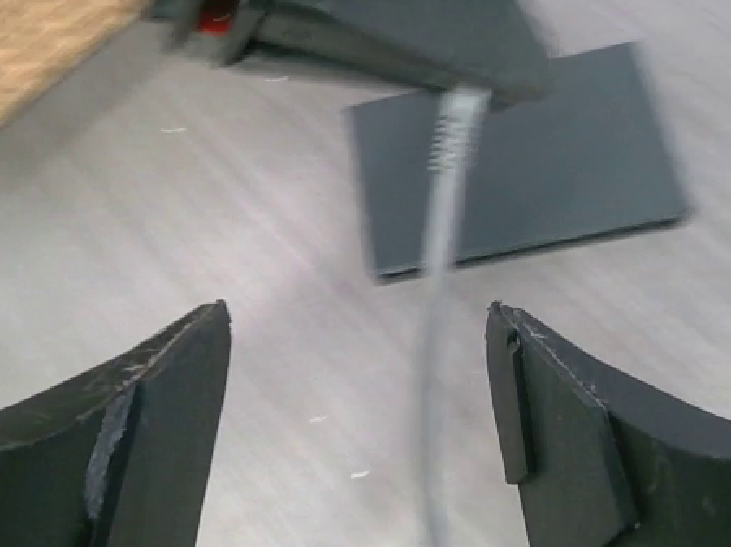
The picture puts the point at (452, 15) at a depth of 15.0 centimetres.
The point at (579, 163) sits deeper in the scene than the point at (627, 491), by 23.9 centimetres.
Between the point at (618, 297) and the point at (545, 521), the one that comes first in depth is the point at (545, 521).
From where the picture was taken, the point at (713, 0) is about 35.0 centimetres away.
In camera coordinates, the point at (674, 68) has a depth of 34.3 centimetres.
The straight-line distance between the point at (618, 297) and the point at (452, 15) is 20.8 centimetres.
